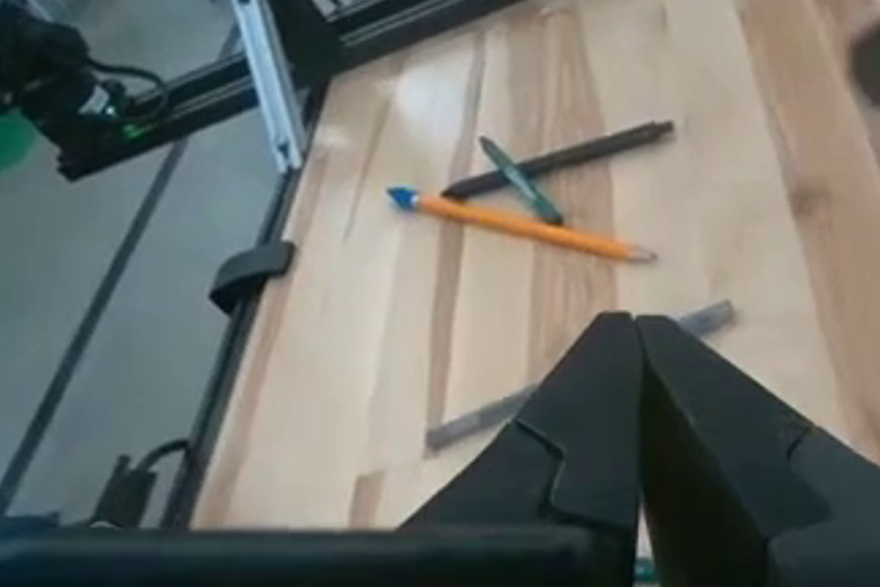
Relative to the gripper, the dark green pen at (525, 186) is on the left.
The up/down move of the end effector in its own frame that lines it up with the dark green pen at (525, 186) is 11.2cm down.
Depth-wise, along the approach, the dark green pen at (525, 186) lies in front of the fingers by 36.9cm.
